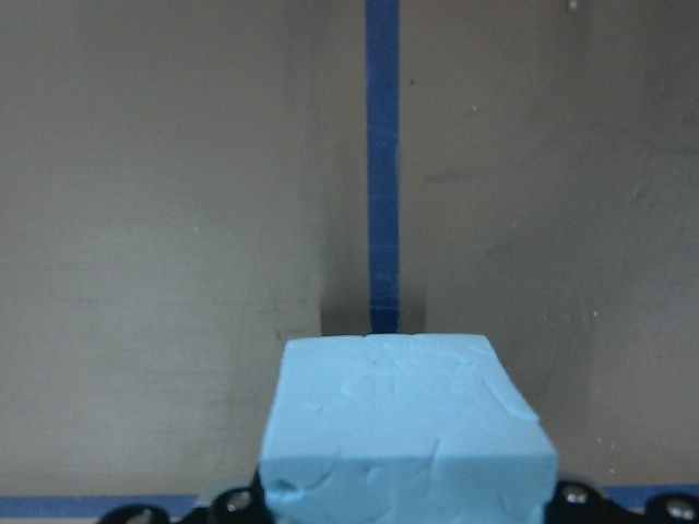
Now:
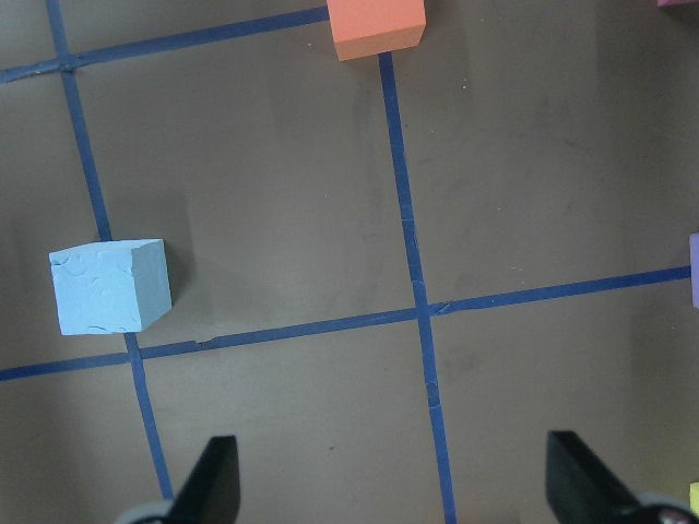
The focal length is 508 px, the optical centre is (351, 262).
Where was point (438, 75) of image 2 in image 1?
out of view
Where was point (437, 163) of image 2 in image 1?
[474, 187]
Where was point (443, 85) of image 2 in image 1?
out of view
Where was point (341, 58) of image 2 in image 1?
out of view
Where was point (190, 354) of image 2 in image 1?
out of view
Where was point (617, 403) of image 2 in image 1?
out of view
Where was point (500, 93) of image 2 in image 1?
[658, 38]
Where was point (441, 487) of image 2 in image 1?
out of view
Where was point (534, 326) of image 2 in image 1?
out of view
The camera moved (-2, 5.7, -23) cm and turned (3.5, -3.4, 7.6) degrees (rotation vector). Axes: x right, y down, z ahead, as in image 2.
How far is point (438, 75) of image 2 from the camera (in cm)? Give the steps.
Match in image 1: out of view, so can't triangulate
Depth by eye ≈ 37.7 cm
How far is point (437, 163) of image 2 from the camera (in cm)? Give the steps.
Match in image 1: (474, 187)
Lens distortion: small
Corrected for the turn = (474, 187) rotated by (-3.5, 3.4, -7.6) degrees = (496, 200)
Parallax in x = 496 − 437 = 59 px
Pixels from centre = 496 − 351 = 145 px
Depth = (focal length × move right − pixels from centre × move ahead) ÷ parallax = (508 × (-2) − 145 × (-23)) ÷ 59 = (-1016 − (-3335)) ÷ 59 = 2319 ÷ 59 = 39.3 cm
